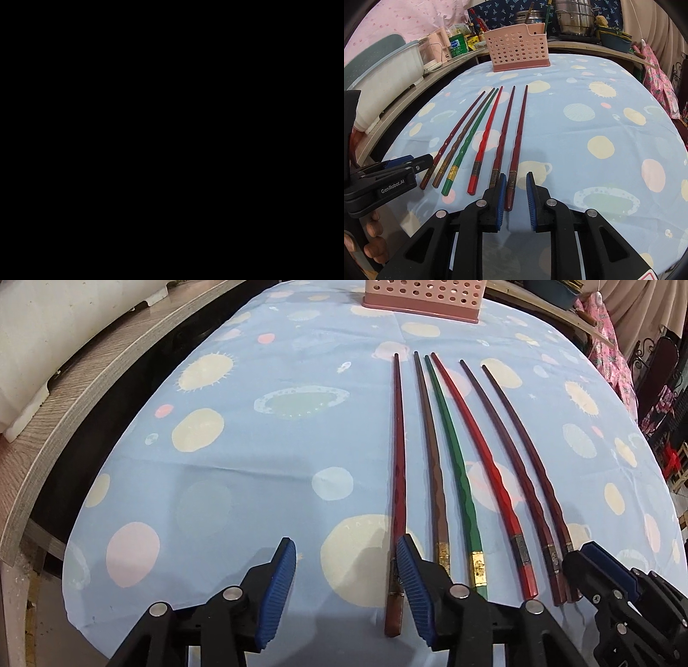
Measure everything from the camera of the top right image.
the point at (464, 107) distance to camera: 25.5 centimetres
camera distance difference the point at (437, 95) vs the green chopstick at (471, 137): 19.0 centimetres
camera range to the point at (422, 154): 18.9 centimetres
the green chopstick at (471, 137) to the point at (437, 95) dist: 32.0 centimetres
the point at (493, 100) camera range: 24.6 centimetres
